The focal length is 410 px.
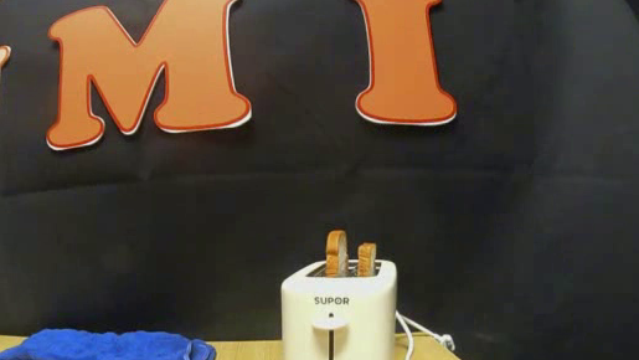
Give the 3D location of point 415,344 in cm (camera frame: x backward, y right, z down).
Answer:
(-55.4, 15.9, 27.6)

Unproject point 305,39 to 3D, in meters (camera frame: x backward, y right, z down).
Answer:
(-0.580, -0.010, -0.249)

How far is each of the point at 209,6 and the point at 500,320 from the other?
74.0 cm

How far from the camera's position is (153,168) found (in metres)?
0.59

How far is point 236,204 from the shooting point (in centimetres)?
59.4

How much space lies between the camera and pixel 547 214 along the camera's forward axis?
55.1 cm

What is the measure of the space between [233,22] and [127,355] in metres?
0.61

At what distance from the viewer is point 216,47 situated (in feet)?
1.93

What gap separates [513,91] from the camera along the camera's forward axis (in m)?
0.56

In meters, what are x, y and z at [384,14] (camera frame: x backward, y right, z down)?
(-0.570, 0.112, -0.300)

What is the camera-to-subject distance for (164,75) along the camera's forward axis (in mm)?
591

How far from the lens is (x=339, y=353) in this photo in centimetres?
35.6

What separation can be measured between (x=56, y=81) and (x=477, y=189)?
0.74m

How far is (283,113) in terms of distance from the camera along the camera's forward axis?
1.920 feet

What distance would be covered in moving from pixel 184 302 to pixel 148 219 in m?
0.17

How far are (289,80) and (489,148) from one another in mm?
314

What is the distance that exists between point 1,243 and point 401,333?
0.77 metres

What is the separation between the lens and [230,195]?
59.3 centimetres
